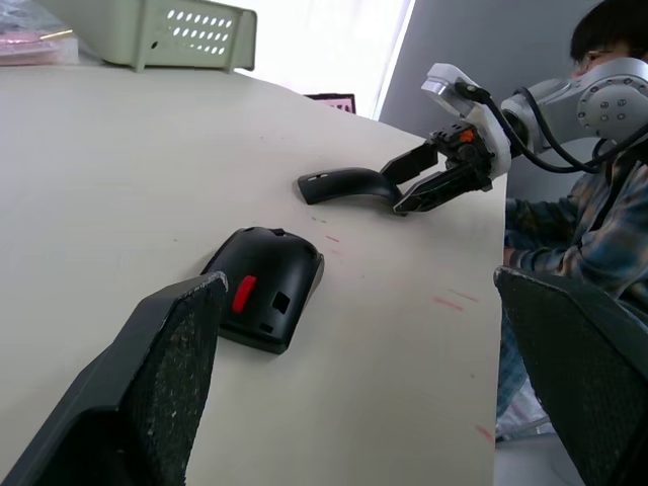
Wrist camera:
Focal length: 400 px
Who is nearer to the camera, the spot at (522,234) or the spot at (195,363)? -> The spot at (195,363).
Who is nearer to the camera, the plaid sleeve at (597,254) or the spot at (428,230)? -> The spot at (428,230).
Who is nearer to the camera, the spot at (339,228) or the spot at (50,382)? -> The spot at (50,382).
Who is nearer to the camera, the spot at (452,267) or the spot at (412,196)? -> The spot at (452,267).
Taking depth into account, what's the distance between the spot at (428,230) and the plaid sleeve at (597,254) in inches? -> About 22.5 inches.
